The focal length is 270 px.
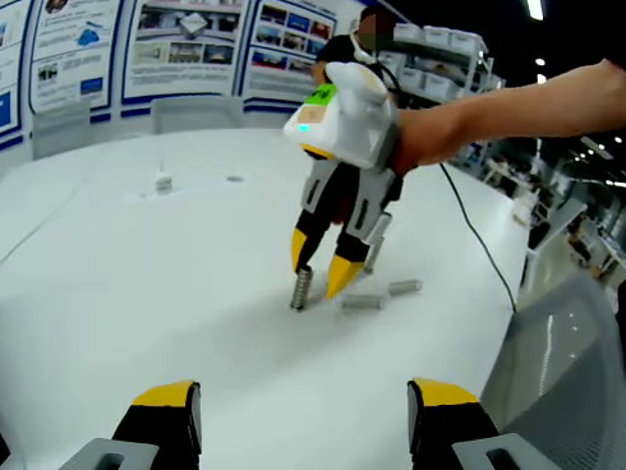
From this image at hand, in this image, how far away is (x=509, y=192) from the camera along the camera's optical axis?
444.9cm

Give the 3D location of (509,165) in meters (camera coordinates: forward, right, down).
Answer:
(4.639, 4.274, -1.608)

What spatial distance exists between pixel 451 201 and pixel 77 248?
3.308 feet

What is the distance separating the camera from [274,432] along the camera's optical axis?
0.557ft

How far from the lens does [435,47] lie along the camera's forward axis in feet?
6.159

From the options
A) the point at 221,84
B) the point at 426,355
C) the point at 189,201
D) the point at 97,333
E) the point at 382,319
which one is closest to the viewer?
the point at 97,333

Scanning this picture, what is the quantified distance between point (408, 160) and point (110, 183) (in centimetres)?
58.4

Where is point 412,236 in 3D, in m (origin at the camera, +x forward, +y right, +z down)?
(0.520, 0.199, 0.001)

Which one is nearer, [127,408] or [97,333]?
[127,408]

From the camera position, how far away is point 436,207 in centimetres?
73.0

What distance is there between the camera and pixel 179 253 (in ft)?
1.078

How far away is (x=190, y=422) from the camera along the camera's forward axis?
0.206ft

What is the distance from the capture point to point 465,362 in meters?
0.265

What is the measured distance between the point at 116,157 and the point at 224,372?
0.723 m

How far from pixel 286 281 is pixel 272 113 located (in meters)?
2.466

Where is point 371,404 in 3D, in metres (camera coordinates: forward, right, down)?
(0.207, 0.055, 0.152)

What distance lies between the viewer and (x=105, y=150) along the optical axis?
2.170ft

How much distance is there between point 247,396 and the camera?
192 millimetres

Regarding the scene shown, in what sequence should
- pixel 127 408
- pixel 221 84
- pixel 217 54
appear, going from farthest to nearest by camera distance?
pixel 221 84, pixel 217 54, pixel 127 408

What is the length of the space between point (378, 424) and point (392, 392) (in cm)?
4.0

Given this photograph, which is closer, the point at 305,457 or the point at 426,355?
the point at 305,457

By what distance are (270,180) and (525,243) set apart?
33.66 inches

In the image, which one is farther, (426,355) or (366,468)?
(426,355)
